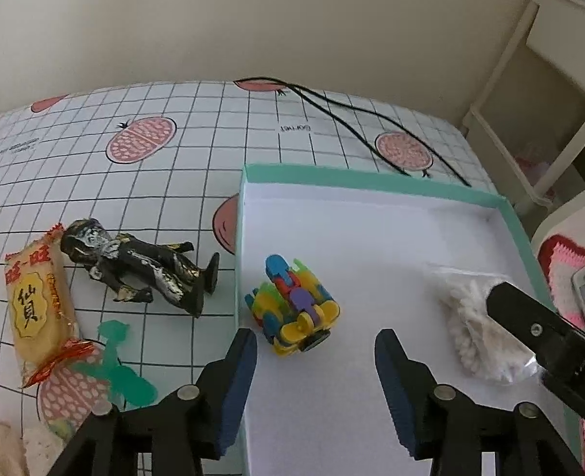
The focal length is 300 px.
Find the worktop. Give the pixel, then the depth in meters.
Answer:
(170, 160), 0.227 meters

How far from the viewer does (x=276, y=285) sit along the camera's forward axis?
138mm

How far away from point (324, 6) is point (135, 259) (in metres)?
0.378

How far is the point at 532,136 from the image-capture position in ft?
1.404

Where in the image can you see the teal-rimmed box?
(516,228)

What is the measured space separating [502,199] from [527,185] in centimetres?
13.9

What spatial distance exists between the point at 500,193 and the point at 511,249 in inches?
7.61

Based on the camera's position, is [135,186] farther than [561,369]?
Yes

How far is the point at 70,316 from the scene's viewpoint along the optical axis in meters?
0.129

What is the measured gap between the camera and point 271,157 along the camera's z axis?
0.245 meters

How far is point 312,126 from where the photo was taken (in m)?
0.282

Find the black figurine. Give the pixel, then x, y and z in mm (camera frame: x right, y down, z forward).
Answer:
[146,269], at (-75, 15, 140)

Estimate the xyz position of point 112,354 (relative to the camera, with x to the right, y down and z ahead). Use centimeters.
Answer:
(-9.4, 5.7, 12.5)

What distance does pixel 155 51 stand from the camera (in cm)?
33.3

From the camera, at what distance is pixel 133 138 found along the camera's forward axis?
238 mm

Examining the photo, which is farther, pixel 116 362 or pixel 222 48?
pixel 222 48

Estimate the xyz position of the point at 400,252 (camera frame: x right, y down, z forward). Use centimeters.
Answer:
(7.6, 1.0, 20.1)

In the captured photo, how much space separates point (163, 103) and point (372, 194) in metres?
0.234

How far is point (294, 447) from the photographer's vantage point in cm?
12.4

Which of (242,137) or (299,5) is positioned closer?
(242,137)

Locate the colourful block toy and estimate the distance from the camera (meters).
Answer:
[296, 303], 0.130 meters
